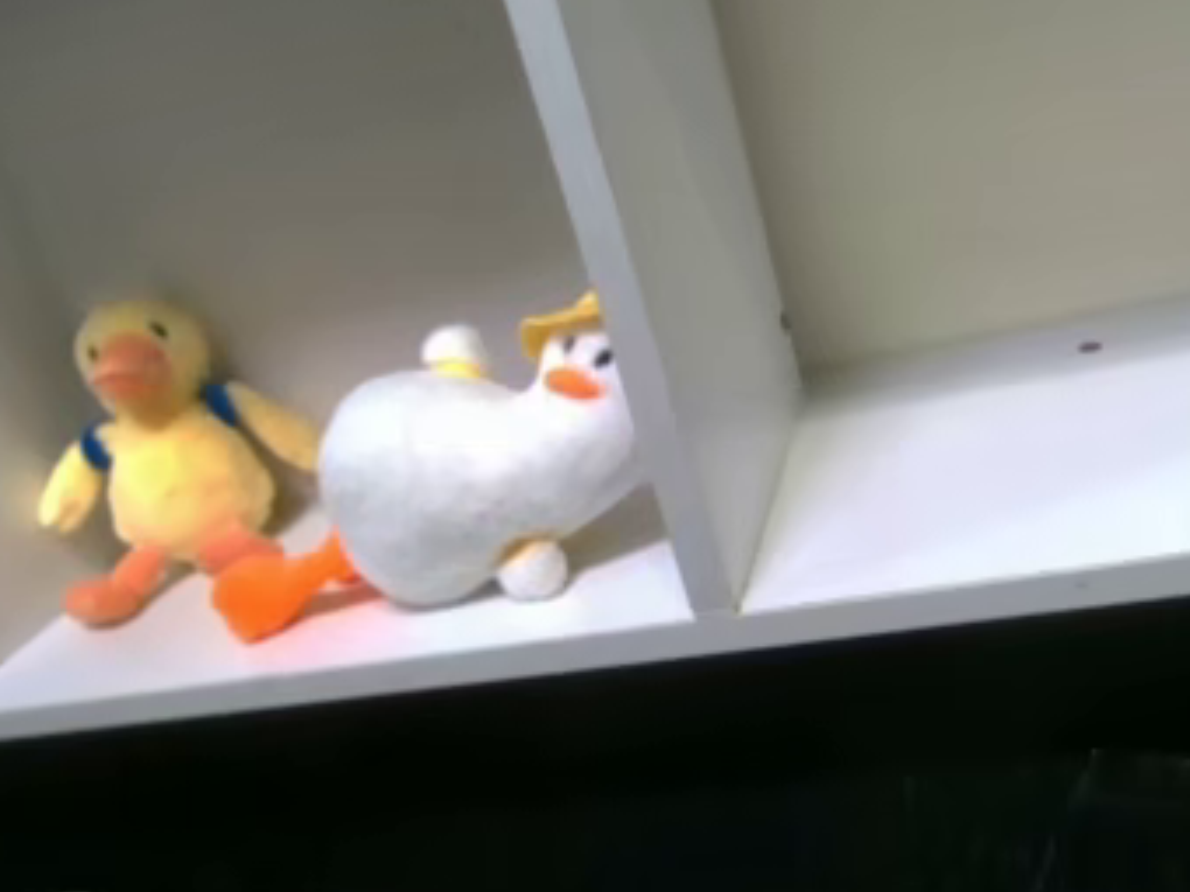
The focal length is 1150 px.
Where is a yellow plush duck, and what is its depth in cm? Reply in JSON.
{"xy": [173, 459], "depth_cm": 45.9}
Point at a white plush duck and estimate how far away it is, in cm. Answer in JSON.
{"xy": [470, 466], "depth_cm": 35.0}
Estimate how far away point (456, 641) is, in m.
0.36
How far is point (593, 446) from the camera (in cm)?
34.5
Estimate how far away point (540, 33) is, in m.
0.26
